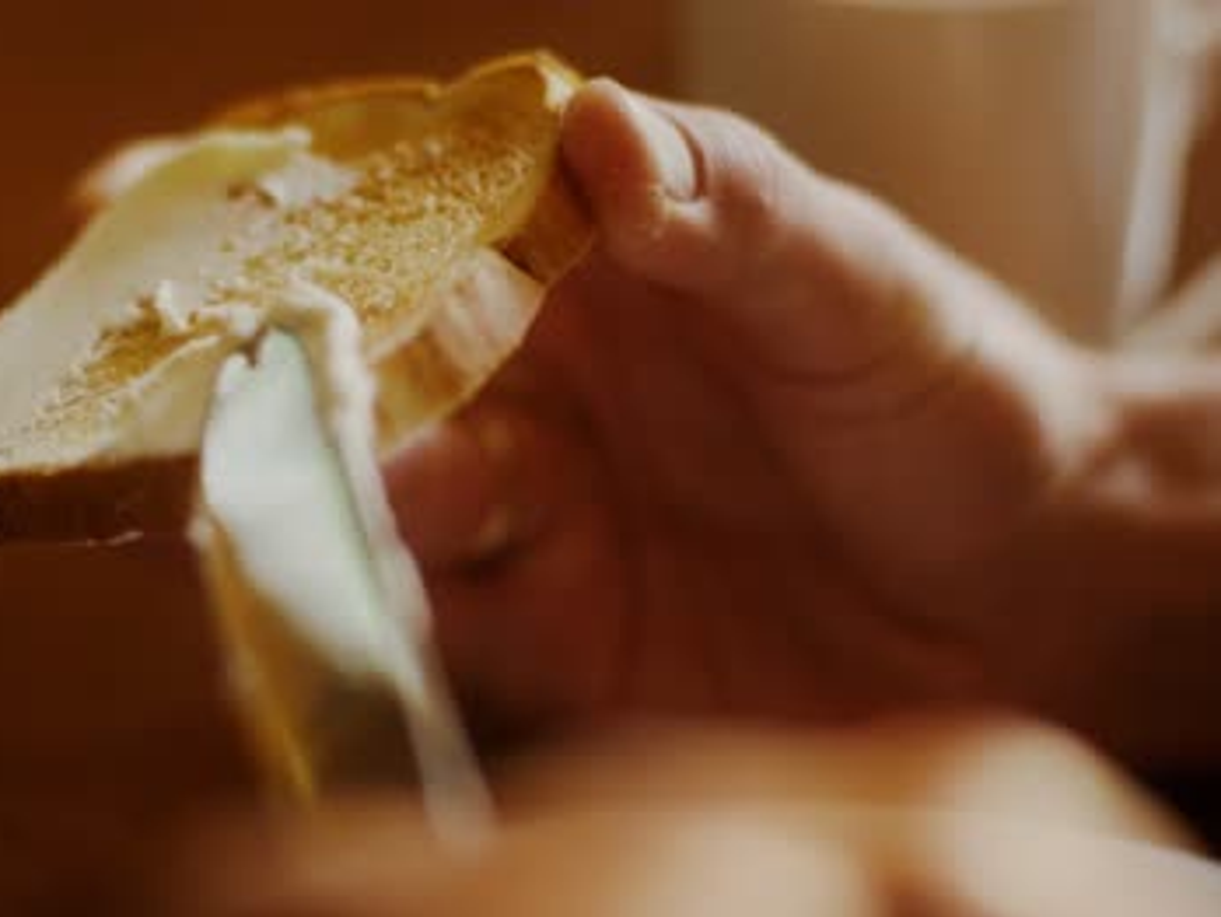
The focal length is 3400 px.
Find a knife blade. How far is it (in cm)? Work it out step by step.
Position in the image: (323, 589)
Edge pixels: (246, 351), (446, 838)
Size in pixels = √((446 - 246)² + (838 - 351)²) = 526 px
True size ≈ 6.2 cm
Distance from the camera = focal length × true size / size in pixels = 3400 × 6.2 / 526 = 40.1 cm
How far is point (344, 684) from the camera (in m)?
0.39
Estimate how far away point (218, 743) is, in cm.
58.8
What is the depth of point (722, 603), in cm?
59.1
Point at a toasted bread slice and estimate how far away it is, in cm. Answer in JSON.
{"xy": [222, 264], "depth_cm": 48.6}
